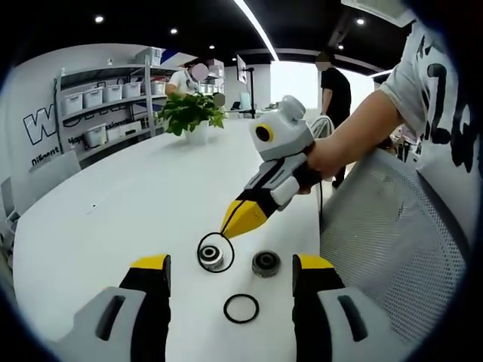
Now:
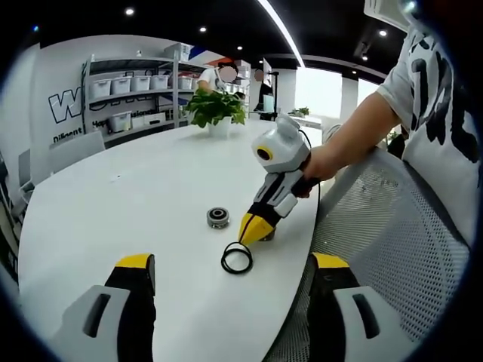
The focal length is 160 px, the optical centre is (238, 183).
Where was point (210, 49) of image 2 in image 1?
[182, 51]
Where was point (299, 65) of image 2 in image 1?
[273, 59]
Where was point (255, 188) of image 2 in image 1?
hidden
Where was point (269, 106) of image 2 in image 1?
[245, 104]
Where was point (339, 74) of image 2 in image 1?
[315, 64]
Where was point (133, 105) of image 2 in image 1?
[108, 116]
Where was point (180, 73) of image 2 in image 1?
[153, 78]
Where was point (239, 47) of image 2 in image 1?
[211, 46]
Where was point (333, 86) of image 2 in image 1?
[309, 77]
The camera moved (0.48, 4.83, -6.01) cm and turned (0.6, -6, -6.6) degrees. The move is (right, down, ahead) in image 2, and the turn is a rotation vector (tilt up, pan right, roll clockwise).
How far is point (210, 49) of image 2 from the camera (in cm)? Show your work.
Same point in image 1: (182, 51)
Lens distortion: too large to triangulate
Depth by eye ~ 303.8 cm
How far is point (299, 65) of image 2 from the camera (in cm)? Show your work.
Same point in image 1: (273, 59)
Lens distortion: too large to triangulate
Depth by eye ~ 412.0 cm
